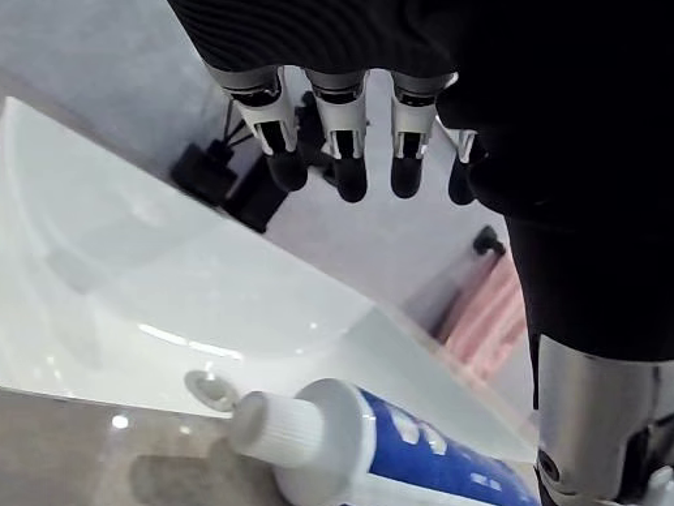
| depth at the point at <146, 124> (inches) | 17.6 |
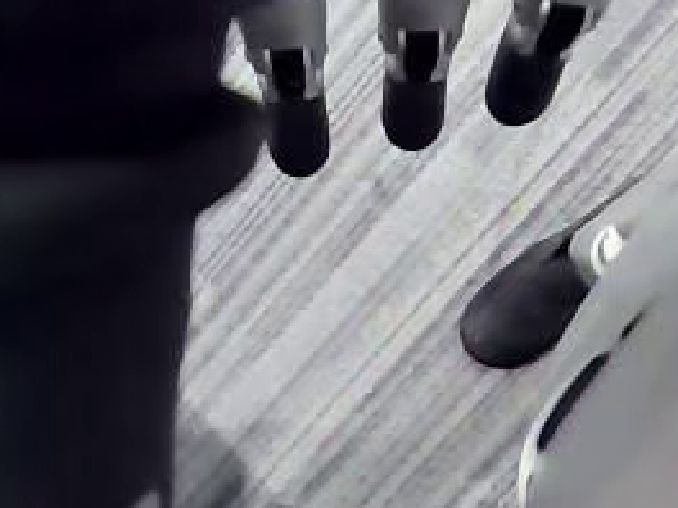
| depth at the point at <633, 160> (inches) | 23.8 |
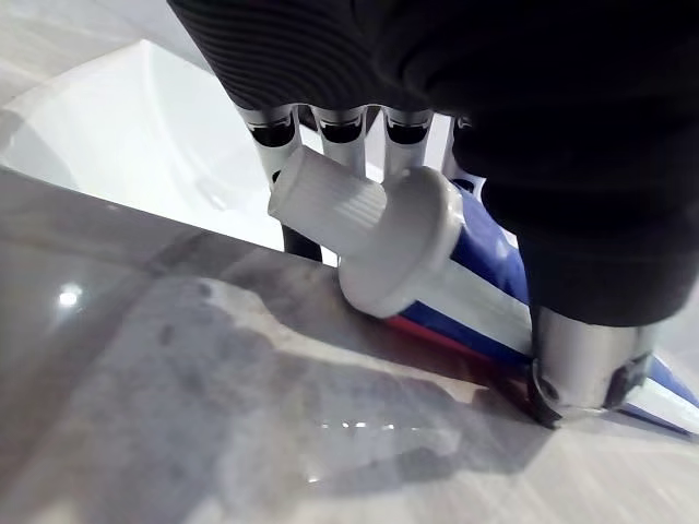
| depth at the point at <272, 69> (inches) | 2.6 |
